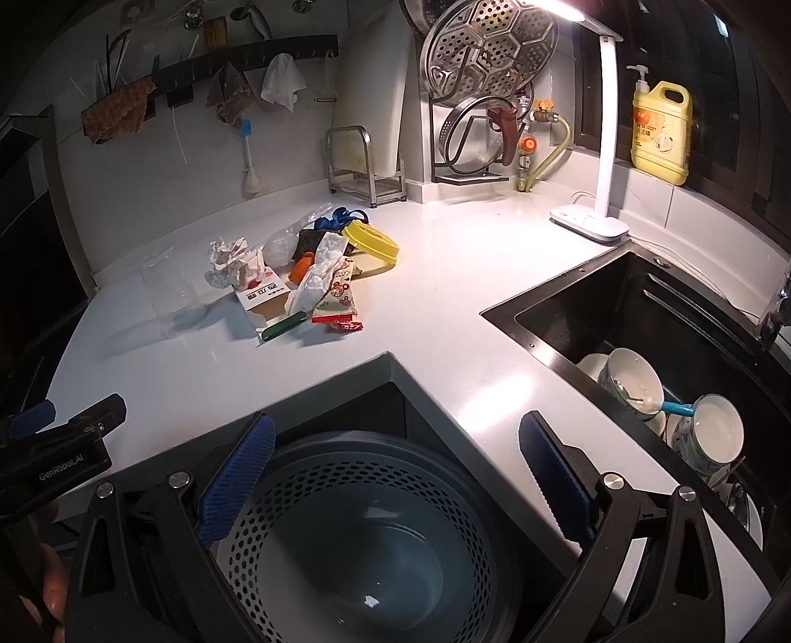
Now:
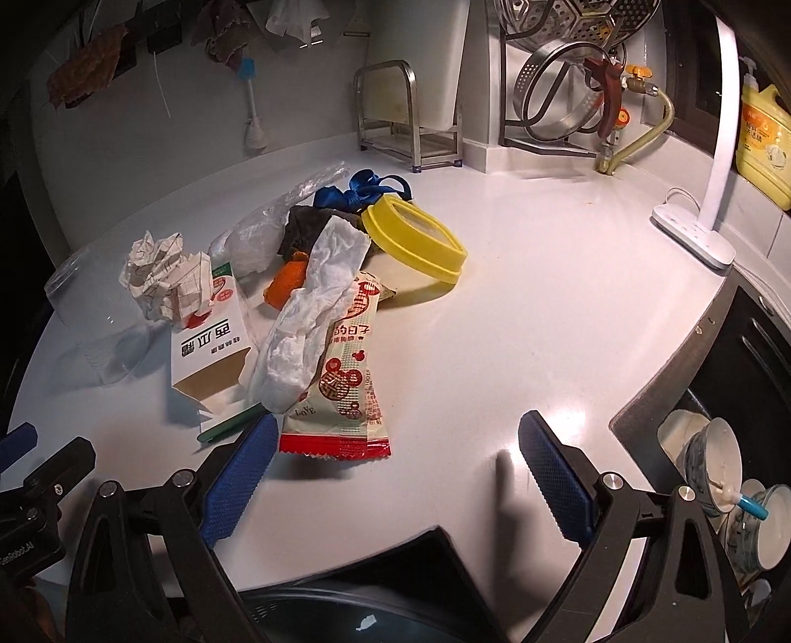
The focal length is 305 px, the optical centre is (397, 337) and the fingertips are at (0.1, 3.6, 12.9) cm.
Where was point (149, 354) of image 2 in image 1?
[209, 316]
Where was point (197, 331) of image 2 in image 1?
[255, 289]
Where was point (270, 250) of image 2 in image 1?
[290, 252]
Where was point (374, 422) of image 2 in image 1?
[354, 315]
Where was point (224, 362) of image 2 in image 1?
[276, 298]
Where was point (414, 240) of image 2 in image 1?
[371, 241]
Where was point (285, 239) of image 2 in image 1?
[297, 248]
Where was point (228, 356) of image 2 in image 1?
[278, 295]
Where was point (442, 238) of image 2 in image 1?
[387, 240]
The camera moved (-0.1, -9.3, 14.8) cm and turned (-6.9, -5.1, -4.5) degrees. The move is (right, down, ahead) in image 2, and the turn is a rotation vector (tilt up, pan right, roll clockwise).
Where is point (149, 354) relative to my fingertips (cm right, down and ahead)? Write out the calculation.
Match in image 1: (209, 316)
Lens distortion: too large to triangulate
Estimated depth ≈ 17.5 cm
Right of the camera ≈ -18.9 cm
Down from the camera ≈ 1.3 cm
Offset = (right, down, depth) − fingertips = (-18.9, 1.3, 17.5) − (0.1, 3.6, 12.9) = (-19.0, -2.3, 4.6) cm
Between the fingers? no
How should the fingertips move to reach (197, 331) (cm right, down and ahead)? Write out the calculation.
Match in image 1: (255, 289)
Lens distortion: too large to triangulate
Estimated depth ≈ 14.7 cm
Right of the camera ≈ -11.5 cm
Down from the camera ≈ -0.3 cm
Offset = (right, down, depth) − fingertips = (-11.5, -0.3, 14.7) − (0.1, 3.6, 12.9) = (-11.6, -3.9, 1.8) cm
Between the fingers? no
